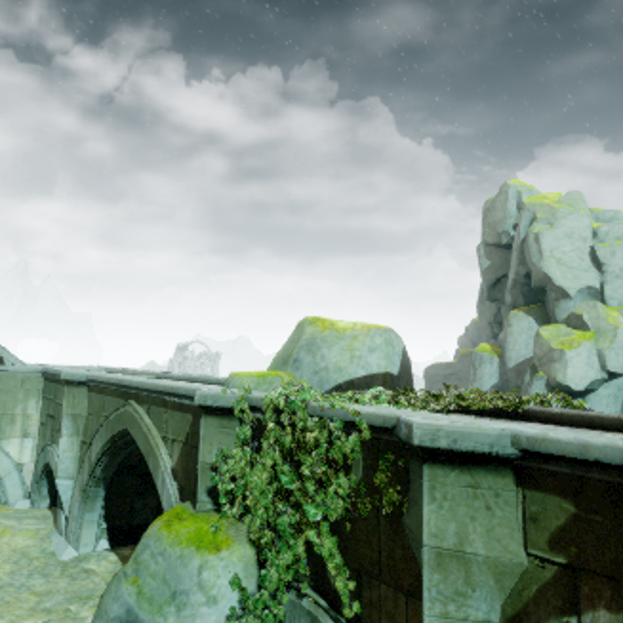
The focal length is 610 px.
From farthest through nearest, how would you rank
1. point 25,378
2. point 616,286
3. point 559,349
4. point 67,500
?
point 616,286 > point 559,349 > point 25,378 > point 67,500

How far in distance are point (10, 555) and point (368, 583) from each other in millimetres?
13305

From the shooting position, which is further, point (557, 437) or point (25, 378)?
point (25, 378)

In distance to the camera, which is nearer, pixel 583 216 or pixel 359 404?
pixel 359 404

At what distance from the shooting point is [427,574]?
253 inches

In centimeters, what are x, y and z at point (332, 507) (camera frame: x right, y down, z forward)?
(23, 250, 822)

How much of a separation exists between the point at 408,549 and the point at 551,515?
6.33 ft

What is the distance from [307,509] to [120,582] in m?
3.64

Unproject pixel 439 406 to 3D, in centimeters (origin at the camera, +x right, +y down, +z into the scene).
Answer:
(187, 139, 955)

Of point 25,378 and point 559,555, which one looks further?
point 25,378

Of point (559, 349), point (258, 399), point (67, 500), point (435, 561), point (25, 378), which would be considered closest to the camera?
point (435, 561)

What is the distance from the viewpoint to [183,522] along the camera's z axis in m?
10.0

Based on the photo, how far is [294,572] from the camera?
8734 millimetres

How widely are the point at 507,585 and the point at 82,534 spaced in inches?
560

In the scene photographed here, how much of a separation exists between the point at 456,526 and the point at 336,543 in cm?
220

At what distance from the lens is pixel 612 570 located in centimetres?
547

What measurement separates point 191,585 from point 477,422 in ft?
16.1

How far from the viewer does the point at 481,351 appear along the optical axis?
45.8 meters

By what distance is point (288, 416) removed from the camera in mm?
8875

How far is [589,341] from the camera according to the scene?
124 ft

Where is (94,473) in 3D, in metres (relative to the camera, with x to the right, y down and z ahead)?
(-5.95, 4.34, 16.55)

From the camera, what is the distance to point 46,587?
14848 mm

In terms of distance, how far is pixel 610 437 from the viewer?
579 cm
